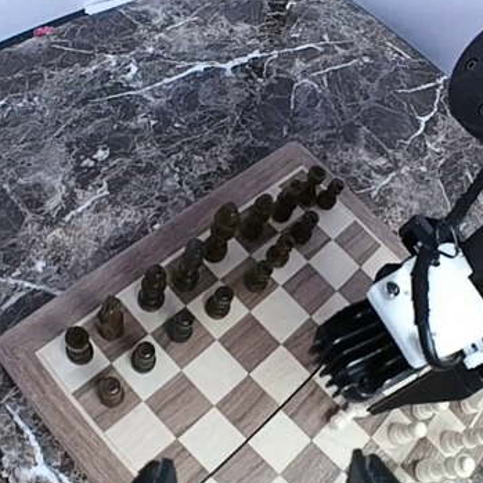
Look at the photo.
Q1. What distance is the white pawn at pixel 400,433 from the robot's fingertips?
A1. Approximately 22.7 cm

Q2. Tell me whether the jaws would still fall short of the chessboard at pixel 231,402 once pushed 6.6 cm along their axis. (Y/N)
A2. Y

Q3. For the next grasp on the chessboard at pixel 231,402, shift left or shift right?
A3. Left

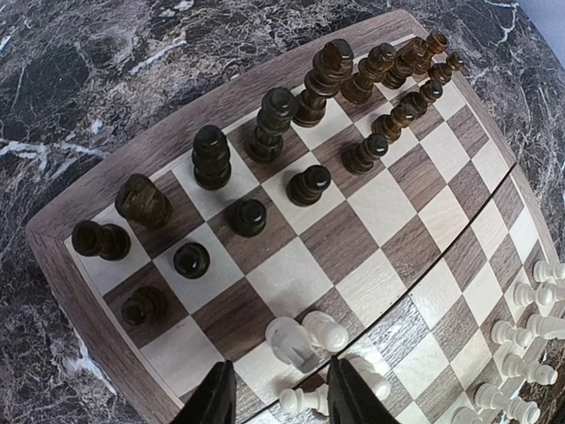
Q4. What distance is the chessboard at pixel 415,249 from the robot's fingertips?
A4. Approximately 9.8 cm

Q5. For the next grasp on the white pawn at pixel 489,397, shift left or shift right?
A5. Right

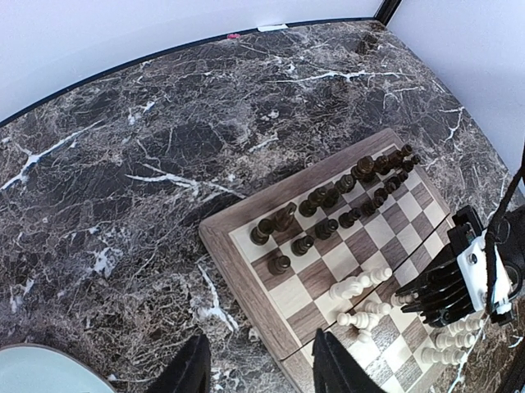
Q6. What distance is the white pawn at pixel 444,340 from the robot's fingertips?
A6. Approximately 26.5 cm

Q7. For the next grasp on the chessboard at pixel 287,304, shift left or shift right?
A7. Right

